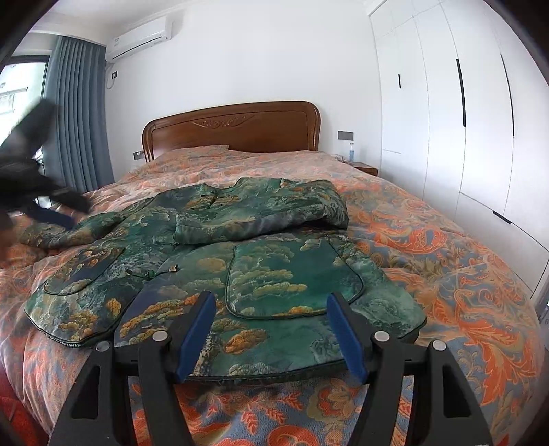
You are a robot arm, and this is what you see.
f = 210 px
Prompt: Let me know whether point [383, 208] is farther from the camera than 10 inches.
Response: Yes.

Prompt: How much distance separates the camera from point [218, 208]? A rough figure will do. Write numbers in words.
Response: Seventeen inches.

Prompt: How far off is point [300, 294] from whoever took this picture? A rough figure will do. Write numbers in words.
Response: Eight inches.

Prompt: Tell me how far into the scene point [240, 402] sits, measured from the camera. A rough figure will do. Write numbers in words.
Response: Five inches.

